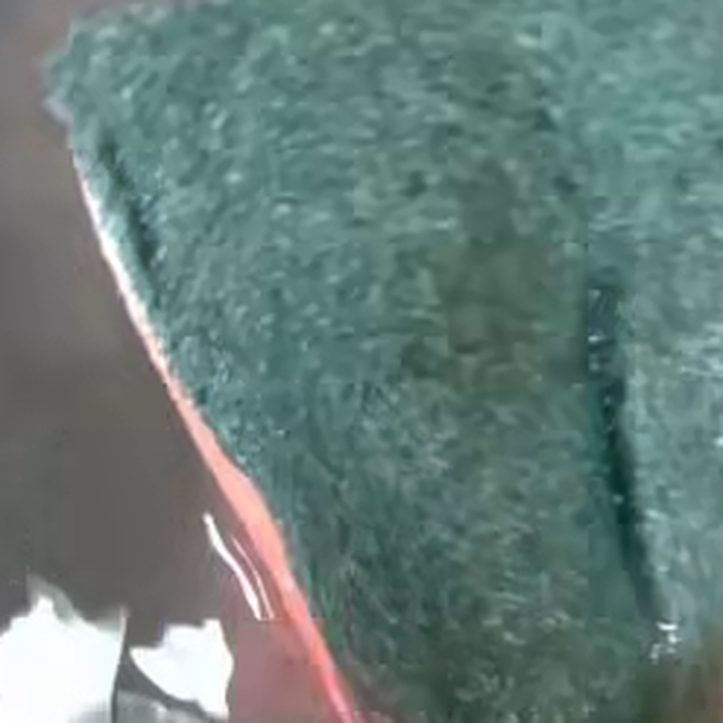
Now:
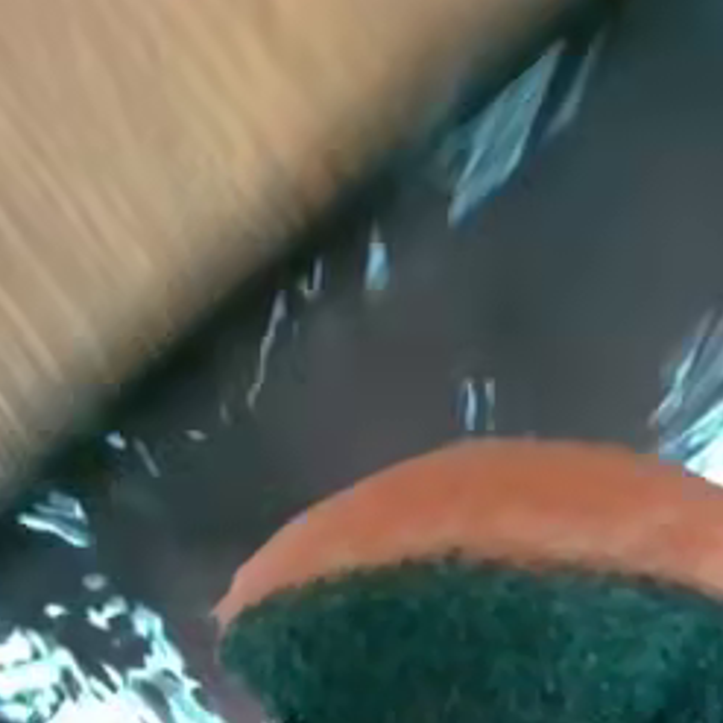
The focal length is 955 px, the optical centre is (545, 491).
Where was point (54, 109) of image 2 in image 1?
out of view
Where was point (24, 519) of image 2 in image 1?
out of view
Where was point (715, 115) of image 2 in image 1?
out of view
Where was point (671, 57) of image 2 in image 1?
out of view
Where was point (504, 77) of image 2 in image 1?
out of view
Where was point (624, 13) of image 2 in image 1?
out of view
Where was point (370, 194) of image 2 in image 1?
out of view
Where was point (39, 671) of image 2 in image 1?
out of view
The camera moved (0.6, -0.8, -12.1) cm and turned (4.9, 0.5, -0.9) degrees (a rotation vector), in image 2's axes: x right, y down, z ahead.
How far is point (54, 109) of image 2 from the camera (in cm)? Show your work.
Same point in image 1: out of view, so can't triangulate
Depth: about 19.8 cm
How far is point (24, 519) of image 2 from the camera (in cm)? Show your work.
Same point in image 1: out of view, so can't triangulate
Depth: about 20.6 cm
